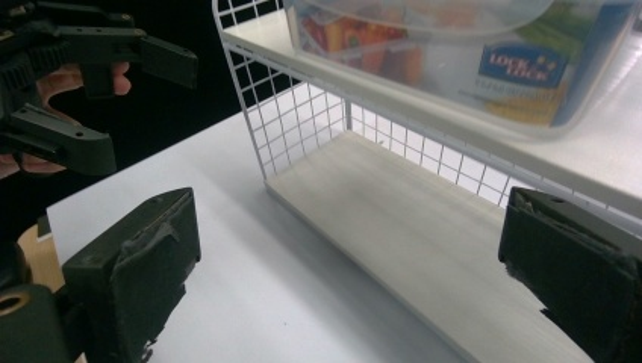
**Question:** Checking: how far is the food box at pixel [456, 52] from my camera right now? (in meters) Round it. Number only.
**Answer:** 0.14

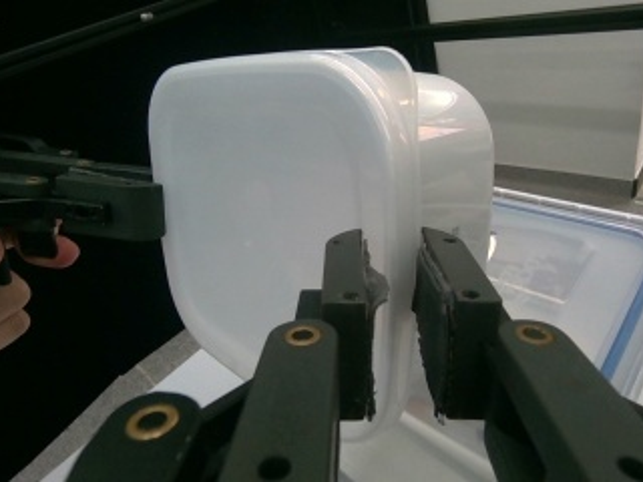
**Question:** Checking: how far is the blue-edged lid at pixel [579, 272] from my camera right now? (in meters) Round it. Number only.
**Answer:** 0.19

